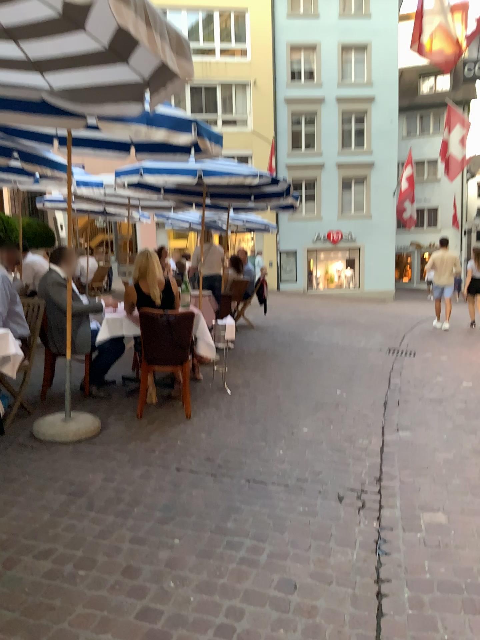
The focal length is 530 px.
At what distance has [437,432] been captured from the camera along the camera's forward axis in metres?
3.68

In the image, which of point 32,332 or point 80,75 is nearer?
point 80,75

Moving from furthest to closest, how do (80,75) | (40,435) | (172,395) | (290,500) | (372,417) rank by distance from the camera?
(172,395), (372,417), (40,435), (290,500), (80,75)

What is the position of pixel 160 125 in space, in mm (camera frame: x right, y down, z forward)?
(-425, -1012, 2877)

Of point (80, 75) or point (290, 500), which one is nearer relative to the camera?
point (80, 75)

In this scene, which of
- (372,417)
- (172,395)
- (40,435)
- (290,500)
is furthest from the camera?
(172,395)

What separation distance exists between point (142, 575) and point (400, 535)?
117 cm

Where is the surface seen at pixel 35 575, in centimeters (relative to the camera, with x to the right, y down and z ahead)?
(-80, 103, 211)

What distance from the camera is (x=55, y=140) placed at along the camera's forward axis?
4141mm

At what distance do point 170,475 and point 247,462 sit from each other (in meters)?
0.48

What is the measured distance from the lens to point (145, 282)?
4152 mm

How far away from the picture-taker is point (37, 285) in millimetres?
4164

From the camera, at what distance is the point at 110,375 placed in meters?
4.59

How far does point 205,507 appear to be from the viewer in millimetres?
2666

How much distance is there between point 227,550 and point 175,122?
2.15 metres

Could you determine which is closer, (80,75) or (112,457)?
(80,75)

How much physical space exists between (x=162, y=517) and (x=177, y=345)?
171 centimetres

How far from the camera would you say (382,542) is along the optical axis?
240 centimetres

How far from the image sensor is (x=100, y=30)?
84.7 inches

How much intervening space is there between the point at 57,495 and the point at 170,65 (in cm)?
213

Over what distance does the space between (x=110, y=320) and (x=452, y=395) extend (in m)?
2.92

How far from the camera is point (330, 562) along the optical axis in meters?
2.25

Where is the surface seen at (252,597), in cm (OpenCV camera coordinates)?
(5, 107, 202)
